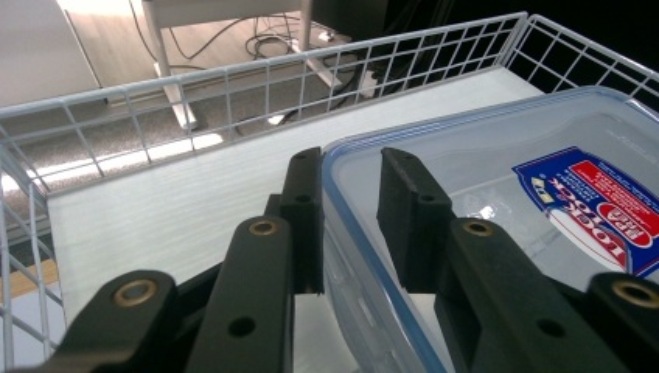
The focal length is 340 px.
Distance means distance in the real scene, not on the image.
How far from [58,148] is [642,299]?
161.6cm

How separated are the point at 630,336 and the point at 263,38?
2.15m

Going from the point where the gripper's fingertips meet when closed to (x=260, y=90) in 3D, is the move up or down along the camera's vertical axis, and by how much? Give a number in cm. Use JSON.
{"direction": "up", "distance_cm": 47.8}

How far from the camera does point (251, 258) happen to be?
0.07 metres

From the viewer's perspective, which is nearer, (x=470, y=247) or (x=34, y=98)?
(x=470, y=247)

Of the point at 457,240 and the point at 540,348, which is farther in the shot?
the point at 457,240

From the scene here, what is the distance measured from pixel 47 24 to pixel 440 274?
1.55 metres

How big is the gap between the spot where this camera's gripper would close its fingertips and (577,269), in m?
0.16

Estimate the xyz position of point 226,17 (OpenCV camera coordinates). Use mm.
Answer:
(-478, -781, 1551)

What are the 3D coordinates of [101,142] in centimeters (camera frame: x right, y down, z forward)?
(-87.6, -17.2, 128.9)

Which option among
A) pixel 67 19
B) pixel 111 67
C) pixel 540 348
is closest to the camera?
pixel 540 348

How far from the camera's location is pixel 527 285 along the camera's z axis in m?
0.06

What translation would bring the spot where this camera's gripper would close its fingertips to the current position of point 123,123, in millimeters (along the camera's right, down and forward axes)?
(-852, -260, 1258)

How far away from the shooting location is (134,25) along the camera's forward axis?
1857 mm

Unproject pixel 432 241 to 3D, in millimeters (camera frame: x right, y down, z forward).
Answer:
(26, 14, 84)

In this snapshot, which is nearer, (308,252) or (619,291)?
(619,291)

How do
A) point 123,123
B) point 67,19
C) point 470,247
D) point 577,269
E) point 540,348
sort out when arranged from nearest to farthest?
point 540,348 → point 470,247 → point 577,269 → point 67,19 → point 123,123

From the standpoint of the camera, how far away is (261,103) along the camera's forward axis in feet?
5.28

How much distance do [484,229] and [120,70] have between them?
1900 mm

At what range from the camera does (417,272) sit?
0.09 metres

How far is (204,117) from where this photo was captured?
4.833 ft

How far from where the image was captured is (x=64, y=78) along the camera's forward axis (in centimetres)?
129.2

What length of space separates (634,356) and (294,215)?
0.212 ft

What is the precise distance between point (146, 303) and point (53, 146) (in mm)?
1579

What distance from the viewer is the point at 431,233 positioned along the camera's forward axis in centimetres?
8.3

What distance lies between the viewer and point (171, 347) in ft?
0.19

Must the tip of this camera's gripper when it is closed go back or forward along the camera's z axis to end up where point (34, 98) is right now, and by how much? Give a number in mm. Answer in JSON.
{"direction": "forward", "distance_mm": 1163}
